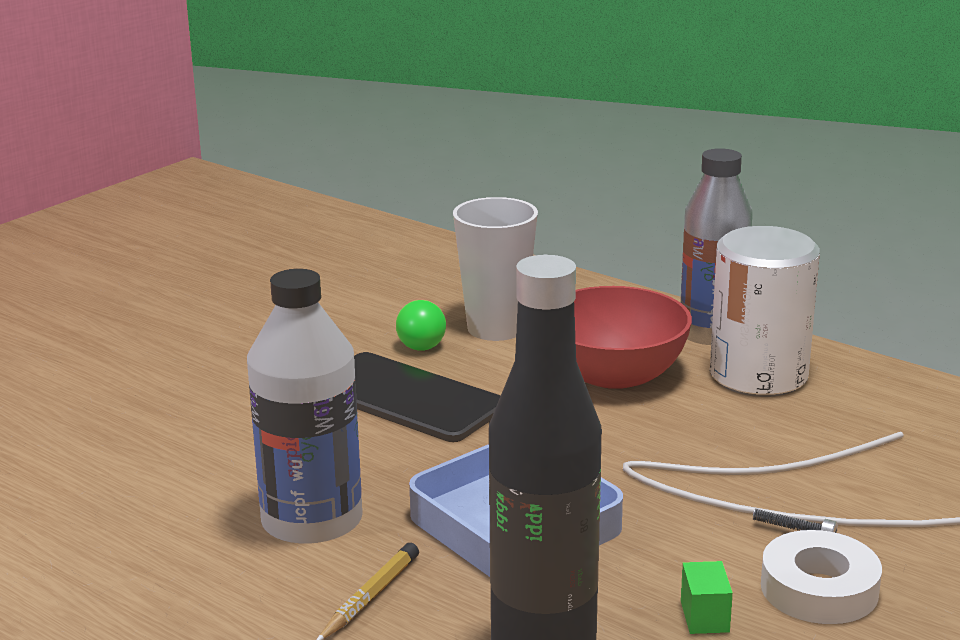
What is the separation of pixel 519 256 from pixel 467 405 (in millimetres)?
144

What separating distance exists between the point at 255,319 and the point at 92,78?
39.5 centimetres

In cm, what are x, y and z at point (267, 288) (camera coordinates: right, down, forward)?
(-18.4, -2.7, 130.9)

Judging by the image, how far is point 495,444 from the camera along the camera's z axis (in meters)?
0.788

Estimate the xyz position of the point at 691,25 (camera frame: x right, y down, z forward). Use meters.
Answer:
(0.626, -0.872, 4.469)

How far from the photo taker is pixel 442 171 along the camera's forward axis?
4.094 metres

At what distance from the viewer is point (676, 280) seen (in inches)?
134.38

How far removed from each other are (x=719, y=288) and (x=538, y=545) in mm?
370

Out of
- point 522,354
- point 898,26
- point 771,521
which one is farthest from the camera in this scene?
point 898,26

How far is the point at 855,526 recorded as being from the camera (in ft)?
3.149

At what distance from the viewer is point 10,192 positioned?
145.4 centimetres

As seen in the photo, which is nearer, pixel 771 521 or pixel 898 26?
pixel 771 521

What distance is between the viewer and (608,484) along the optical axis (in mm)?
963

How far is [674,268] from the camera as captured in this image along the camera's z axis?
347.5 cm

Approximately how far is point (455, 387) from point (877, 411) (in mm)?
308

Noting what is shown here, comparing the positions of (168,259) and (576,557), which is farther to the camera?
(168,259)

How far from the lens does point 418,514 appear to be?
96.2 cm
